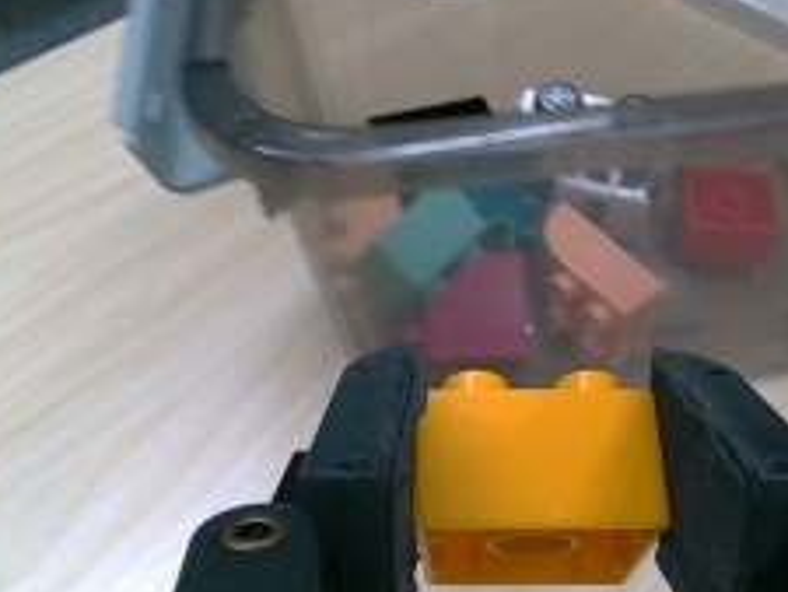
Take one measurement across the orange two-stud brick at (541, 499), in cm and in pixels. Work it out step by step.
True size ~ 2.7 cm
Edges: (541, 390), (541, 583)
Size in the image = 583 - 390 = 193 px
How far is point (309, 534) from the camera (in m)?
0.070
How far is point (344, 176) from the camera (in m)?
0.137
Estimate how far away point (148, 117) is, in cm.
17.5
